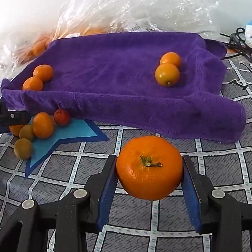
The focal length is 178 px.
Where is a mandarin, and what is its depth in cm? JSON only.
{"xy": [150, 168], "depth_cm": 9.1}
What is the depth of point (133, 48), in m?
0.340
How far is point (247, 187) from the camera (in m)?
0.136
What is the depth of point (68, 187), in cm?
15.3
